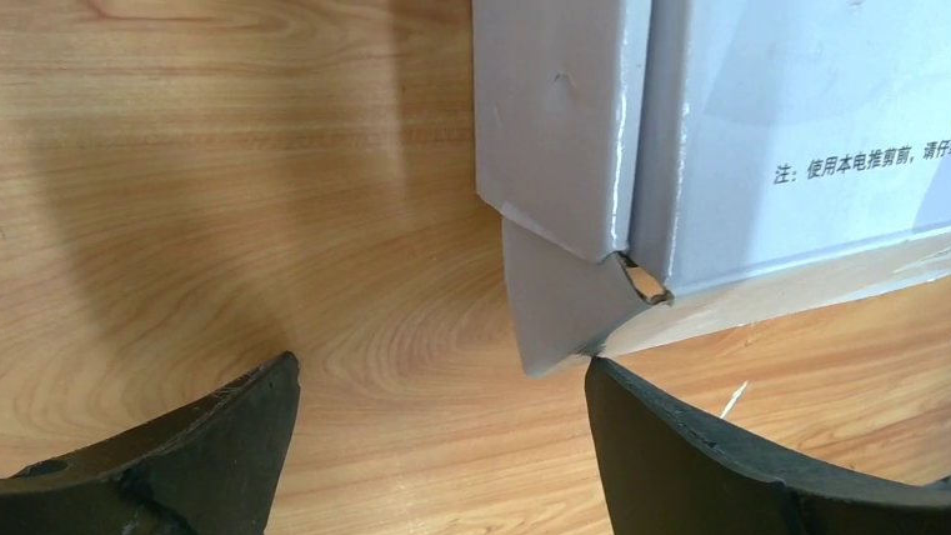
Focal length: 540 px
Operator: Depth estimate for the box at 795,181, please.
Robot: About 0.099 meters.
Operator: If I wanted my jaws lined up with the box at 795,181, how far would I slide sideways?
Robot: 0.066 meters to the right.
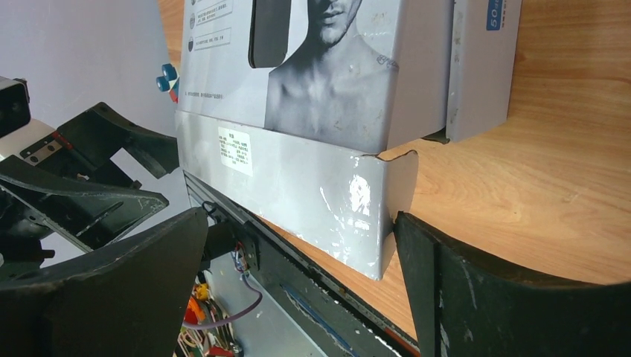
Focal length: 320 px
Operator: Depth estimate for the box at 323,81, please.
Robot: About 0.154 meters.
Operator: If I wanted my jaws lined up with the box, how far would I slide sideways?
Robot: 0.011 meters to the right.
